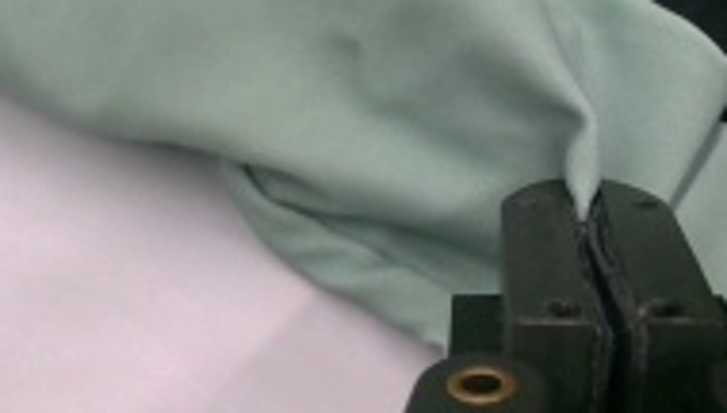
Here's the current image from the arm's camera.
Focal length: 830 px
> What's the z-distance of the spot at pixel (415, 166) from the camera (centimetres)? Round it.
11 centimeters
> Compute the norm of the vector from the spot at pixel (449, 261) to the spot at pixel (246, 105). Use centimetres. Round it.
3 centimeters
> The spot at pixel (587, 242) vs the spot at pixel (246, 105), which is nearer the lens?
the spot at pixel (587, 242)
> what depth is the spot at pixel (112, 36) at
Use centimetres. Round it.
11 centimeters
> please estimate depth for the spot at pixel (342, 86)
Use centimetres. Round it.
11 centimeters
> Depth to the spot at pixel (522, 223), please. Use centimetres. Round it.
9 centimeters
